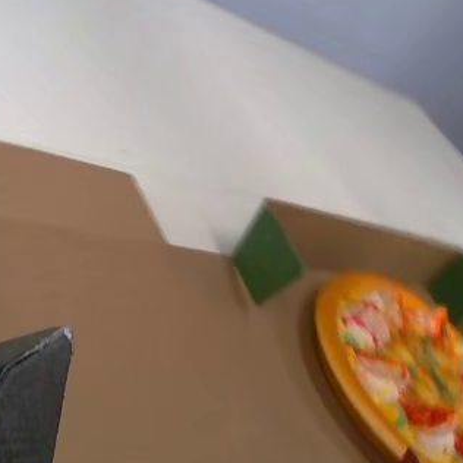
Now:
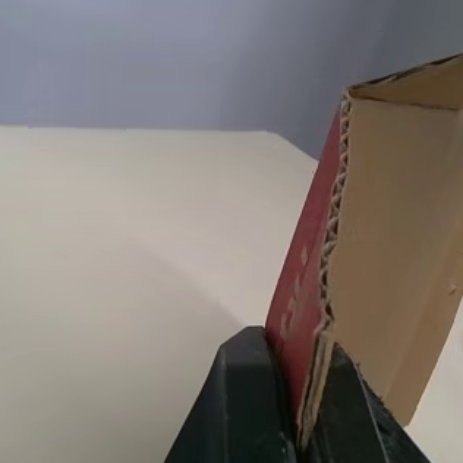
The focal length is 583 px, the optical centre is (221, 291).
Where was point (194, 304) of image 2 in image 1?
[261, 128]
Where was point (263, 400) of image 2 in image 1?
on the gripper
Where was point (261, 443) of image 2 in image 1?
on the gripper
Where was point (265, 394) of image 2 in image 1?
on the gripper
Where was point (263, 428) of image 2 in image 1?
on the gripper
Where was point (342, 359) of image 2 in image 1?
on the gripper
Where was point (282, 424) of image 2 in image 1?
on the gripper
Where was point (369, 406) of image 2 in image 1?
on the gripper
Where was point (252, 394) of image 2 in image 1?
on the gripper
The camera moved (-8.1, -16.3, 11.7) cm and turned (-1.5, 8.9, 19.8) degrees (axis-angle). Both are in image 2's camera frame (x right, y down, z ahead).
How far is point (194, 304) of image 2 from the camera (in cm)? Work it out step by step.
Match in image 1: (261, 128)
Lens distortion: small
Without the rotation = (261, 128) rotated by (1.5, -8.9, -19.8) degrees = (111, 122)
Shift in y = 122 - 304 = -182 px
Pixels from centre = 122 - 291 = -169 px
Depth = (focal length * move down - pixels from centre * move ahead) / shift = (583 * (-16.3) - (-169) * 11.7) / (-182) = (-9502.9 - (-1977.3)) / (-182) = -7525.6 / (-182) = 41.3 cm
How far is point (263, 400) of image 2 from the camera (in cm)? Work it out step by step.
Match in image 1: it moves with the camera, so can't triangulate
Estimated depth: about 6.8 cm
